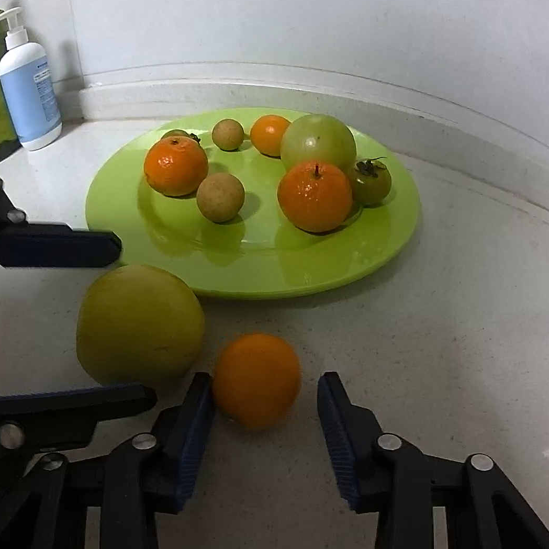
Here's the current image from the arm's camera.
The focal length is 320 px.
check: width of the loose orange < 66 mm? yes
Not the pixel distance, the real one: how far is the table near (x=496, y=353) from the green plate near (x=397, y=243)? 82 mm
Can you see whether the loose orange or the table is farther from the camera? the table
